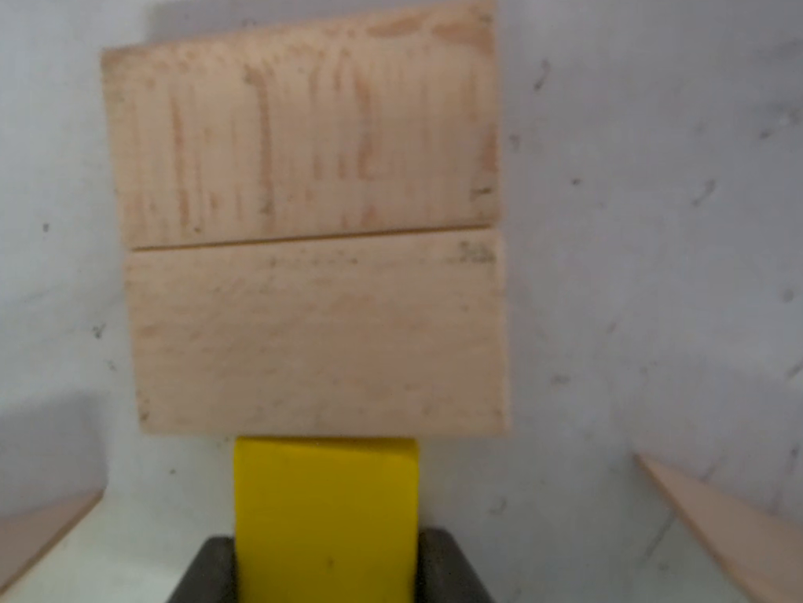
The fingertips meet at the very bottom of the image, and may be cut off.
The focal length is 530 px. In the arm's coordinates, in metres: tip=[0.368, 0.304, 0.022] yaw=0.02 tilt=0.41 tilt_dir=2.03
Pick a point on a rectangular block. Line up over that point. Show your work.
Rectangular block: pixel (344, 336)
Where the gripper would land: (326, 566)
Error right in the image: about 0.004 m
Error up in the image: about 0.041 m
Image right, in the arm's axes = (cos(yaw), sin(yaw)) = (cos(0.02), sin(0.02)) = (1.000, 0.020)
Image up, in the arm's axes = (-sin(yaw), cos(yaw)) = (-0.020, 1.000)
Move = error right * image right + error up * image up = 0.004 * (1.000, 0.020) + 0.041 * (-0.020, 1.000) = (0.003, 0.041) m
Goal = tip + move = (0.368, 0.304) + (0.003, 0.041) = (0.371, 0.345) m
Length of the move = sqrt(0.003^2 + 0.041^2) = 0.041 m
Lined up already (within 0.02 m)? 0.041 >= 0.02, so no
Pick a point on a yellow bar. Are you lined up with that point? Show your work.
Yellow bar: pixel (324, 494)
Where the gripper would land: (326, 566)
Error right in the image: about 0.001 m
Error up in the image: about 0.018 m
Image right, in the arm's axes = (cos(yaw), sin(yaw)) = (cos(0.02), sin(0.02)) = (1.000, 0.020)
Image up, in the arm's axes = (-sin(yaw), cos(yaw)) = (-0.020, 1.000)
Move = error right * image right + error up * image up = 0.001 * (1.000, 0.020) + 0.018 * (-0.020, 1.000) = (0.001, 0.018) m
Goal = tip + move = (0.368, 0.304) + (0.001, 0.018) = (0.369, 0.322) m
Length of the move = sqrt(0.001^2 + 0.018^2) = 0.018 m
Lined up (within 0.02 m)? 0.018 < 0.02, so yes
